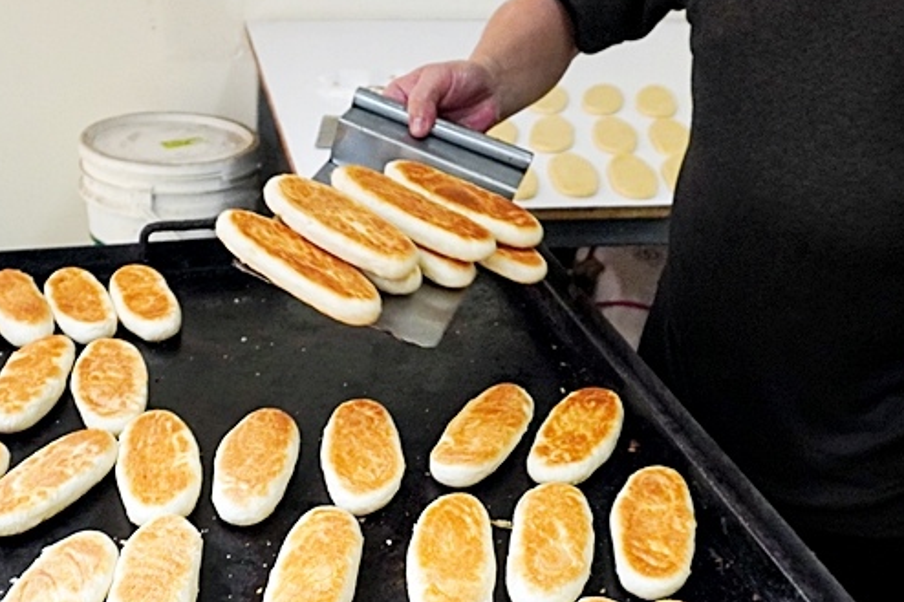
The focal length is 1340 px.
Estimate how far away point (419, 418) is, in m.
1.080
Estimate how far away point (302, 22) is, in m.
1.978
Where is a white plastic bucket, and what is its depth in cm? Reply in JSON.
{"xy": [163, 171], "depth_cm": 173.0}
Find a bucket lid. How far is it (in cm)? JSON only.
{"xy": [169, 145], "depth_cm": 181.9}
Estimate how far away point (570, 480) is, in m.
1.012
